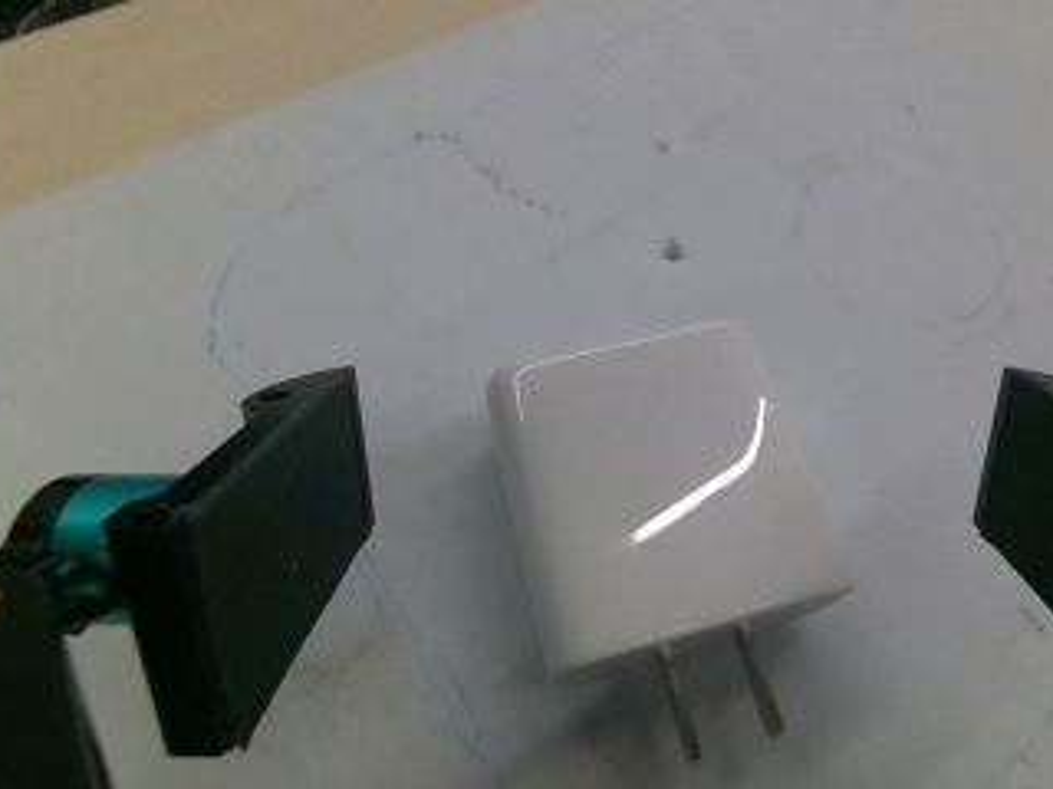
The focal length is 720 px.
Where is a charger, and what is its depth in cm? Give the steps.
Position in the image: (679, 547)
Edge pixels: (526, 580), (825, 512)
Span in pixels = sqrt((825 - 526)^2 + (580 - 512)^2) = 307 px
True span: about 4.8 cm
Depth = focal length * true span / span in pixels = 720 * 4.8 / 307 = 11.3 cm
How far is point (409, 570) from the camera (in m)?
0.12
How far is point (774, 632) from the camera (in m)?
0.12
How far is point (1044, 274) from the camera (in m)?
0.17
